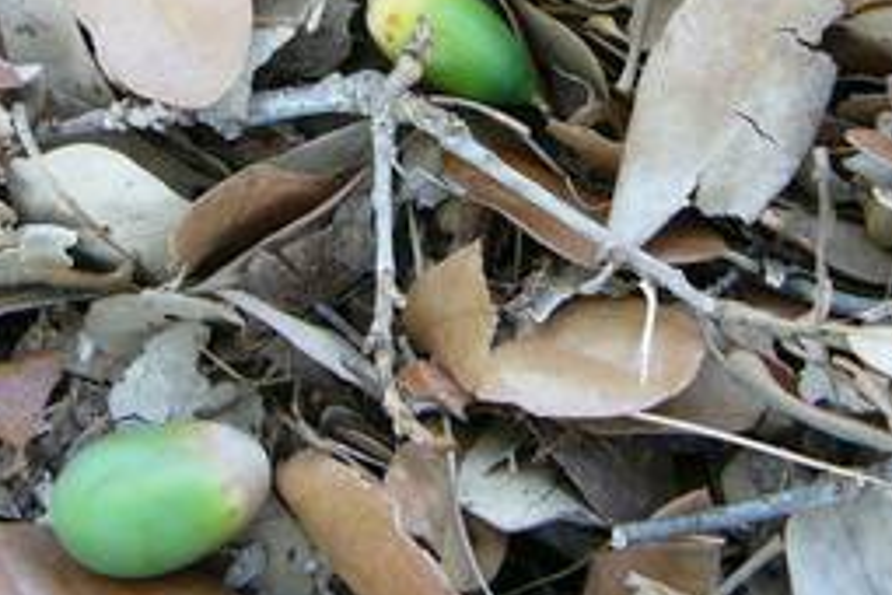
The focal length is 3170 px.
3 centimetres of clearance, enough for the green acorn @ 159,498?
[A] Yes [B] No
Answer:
[A]
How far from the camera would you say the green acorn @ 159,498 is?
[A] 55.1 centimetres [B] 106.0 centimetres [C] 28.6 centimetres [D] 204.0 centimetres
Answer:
[C]
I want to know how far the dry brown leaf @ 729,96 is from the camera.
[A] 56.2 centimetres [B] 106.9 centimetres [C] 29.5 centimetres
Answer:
[C]
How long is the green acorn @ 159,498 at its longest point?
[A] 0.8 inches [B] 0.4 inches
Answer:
[A]
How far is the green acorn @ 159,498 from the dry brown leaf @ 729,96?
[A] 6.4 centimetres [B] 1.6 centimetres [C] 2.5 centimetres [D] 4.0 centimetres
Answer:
[A]
